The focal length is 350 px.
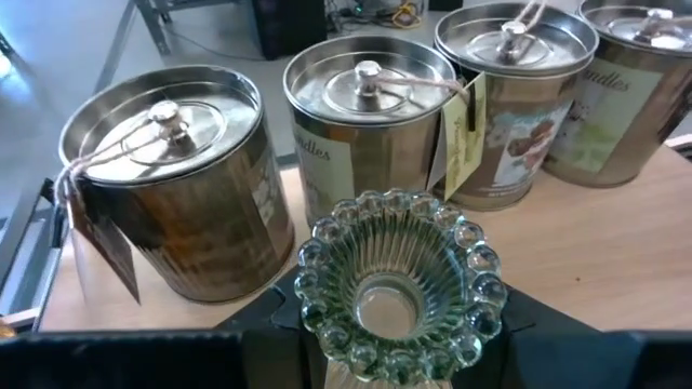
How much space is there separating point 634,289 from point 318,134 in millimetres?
177

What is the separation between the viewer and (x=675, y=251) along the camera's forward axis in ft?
0.62

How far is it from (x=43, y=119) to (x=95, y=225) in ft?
8.38

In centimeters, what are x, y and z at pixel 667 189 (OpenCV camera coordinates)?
(20.2, -0.5, 21.9)

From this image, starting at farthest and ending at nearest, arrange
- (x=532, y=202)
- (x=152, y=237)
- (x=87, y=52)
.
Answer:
(x=87, y=52) > (x=532, y=202) > (x=152, y=237)

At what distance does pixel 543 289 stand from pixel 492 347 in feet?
0.45

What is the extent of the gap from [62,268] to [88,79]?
107.01 inches

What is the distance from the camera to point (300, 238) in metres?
0.21

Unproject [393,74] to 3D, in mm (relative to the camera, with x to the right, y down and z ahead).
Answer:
(21, -58, 164)

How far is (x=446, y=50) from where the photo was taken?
0.537ft

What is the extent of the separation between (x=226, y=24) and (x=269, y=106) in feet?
4.12

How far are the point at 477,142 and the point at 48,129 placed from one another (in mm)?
2507

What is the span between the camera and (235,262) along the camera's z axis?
0.16m

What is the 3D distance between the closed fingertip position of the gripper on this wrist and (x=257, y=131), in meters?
0.07

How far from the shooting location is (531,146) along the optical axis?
17.8cm

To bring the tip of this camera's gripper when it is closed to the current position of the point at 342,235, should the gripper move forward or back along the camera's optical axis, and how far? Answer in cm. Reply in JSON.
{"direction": "back", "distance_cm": 2.4}

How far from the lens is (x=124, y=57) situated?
8.117 ft

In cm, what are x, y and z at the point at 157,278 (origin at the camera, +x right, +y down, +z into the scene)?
(-10.5, 4.4, 19.0)

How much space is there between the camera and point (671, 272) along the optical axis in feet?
0.60

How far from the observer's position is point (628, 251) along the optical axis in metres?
0.19

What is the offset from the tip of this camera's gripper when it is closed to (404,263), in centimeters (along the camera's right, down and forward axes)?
(0.4, -0.2, -1.8)

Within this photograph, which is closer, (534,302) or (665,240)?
(534,302)

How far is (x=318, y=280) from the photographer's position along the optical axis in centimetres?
7.7

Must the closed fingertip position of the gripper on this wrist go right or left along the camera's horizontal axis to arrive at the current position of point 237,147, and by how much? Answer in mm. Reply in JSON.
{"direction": "left", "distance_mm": 51}

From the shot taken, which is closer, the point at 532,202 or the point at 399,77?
the point at 399,77

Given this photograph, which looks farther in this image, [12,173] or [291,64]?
[12,173]

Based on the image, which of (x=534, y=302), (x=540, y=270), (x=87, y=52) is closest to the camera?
(x=534, y=302)
